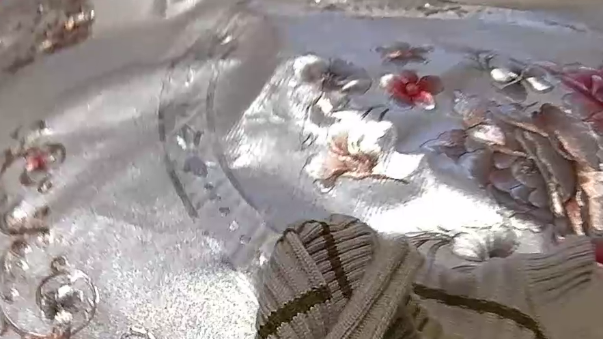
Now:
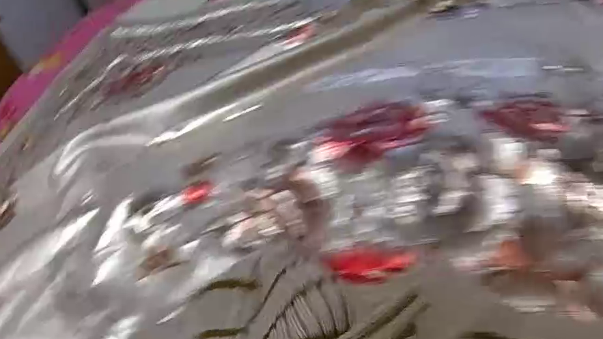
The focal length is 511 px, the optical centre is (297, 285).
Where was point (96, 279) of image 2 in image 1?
[244, 159]
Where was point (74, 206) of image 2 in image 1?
[201, 44]
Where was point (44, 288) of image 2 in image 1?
[146, 150]
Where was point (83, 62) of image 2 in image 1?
out of view
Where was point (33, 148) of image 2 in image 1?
out of view
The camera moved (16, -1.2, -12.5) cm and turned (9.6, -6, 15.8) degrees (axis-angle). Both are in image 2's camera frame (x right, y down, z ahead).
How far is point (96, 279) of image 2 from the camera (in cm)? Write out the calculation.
In image 1: (244, 159)
Lens distortion: too large to triangulate
Depth ≈ 41.7 cm
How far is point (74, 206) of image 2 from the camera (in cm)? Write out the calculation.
In image 1: (201, 44)
Lens distortion: too large to triangulate
Depth ≈ 49.0 cm
